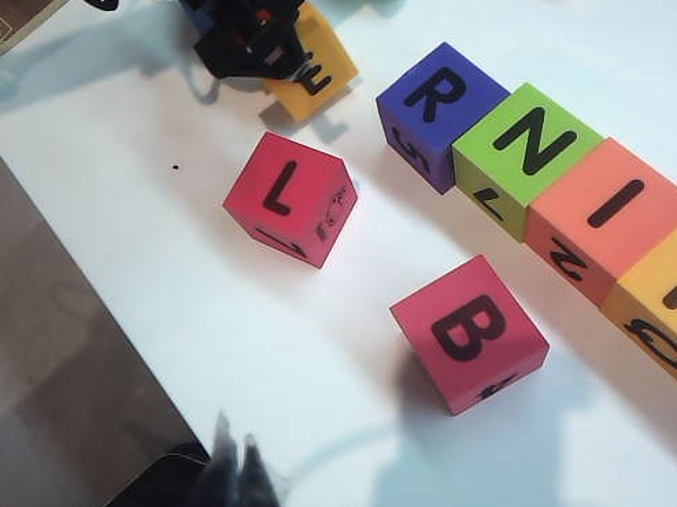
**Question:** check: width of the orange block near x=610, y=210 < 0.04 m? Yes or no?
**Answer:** No

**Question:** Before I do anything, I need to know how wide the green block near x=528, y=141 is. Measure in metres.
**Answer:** About 0.065 m

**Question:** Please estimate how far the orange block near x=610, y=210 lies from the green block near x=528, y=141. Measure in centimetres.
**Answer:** About 5.0 cm

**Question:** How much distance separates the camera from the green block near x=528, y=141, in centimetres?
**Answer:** About 30.7 cm

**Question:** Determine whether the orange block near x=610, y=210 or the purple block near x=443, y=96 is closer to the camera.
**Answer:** The orange block

